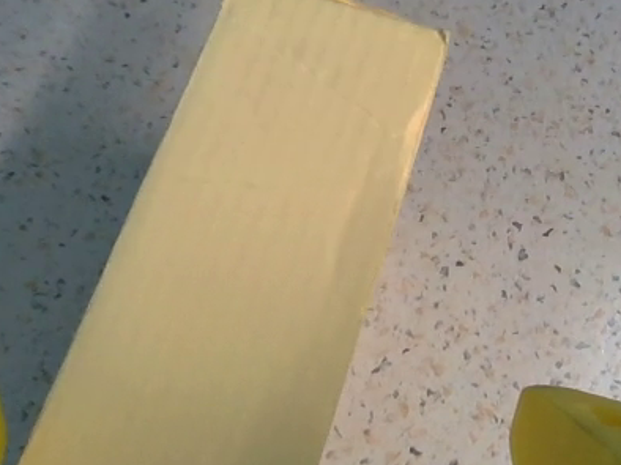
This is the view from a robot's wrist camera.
1. How much space is there between your fingertips and the paper box at (248, 289)? Roughly is fine.
2 cm.
